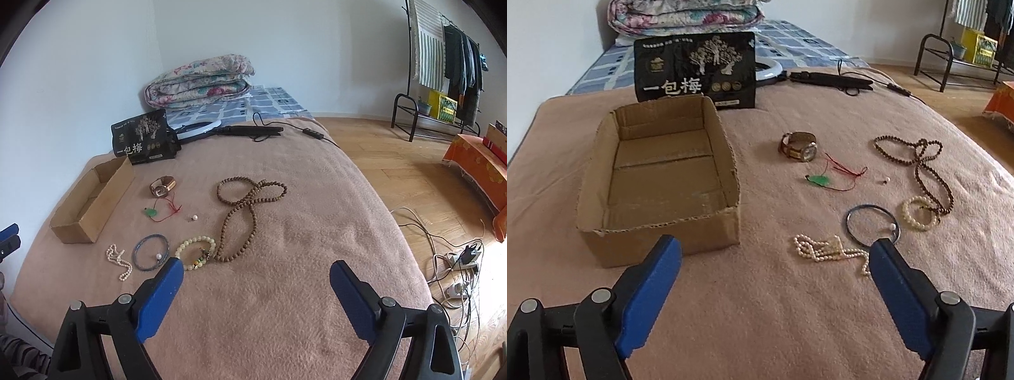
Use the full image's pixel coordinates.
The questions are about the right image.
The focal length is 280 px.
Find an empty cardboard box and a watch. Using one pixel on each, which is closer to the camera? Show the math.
Empty cardboard box: at (663, 174), depth ≈ 36.5 cm
Watch: at (799, 146), depth ≈ 44.2 cm
Compare the depths: 36.5 < 44.2
Answer: empty cardboard box
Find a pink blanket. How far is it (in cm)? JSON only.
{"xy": [771, 332], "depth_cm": 21.7}
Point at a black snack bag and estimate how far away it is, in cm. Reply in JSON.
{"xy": [695, 71], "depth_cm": 49.3}
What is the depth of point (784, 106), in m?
0.56
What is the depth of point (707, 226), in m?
0.24
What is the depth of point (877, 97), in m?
0.65
